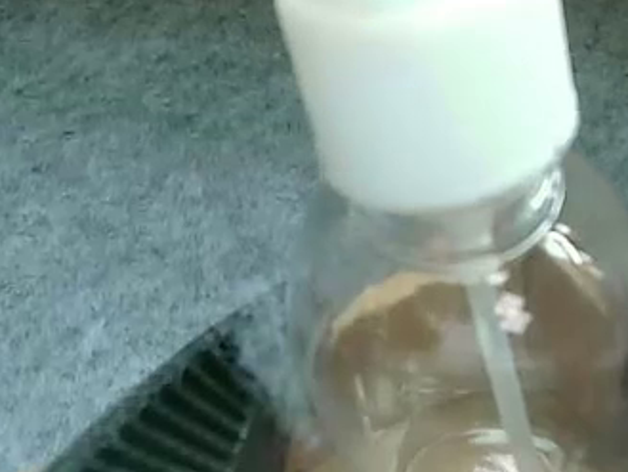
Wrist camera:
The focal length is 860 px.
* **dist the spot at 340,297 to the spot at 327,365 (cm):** 1
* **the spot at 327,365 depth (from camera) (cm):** 11
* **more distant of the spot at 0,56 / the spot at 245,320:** spot at 0,56
